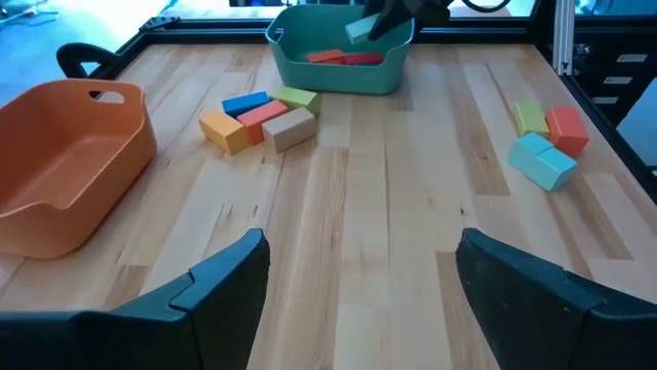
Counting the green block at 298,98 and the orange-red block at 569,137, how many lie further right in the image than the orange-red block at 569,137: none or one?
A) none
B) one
A)
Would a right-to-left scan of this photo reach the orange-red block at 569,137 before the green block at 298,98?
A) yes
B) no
A)
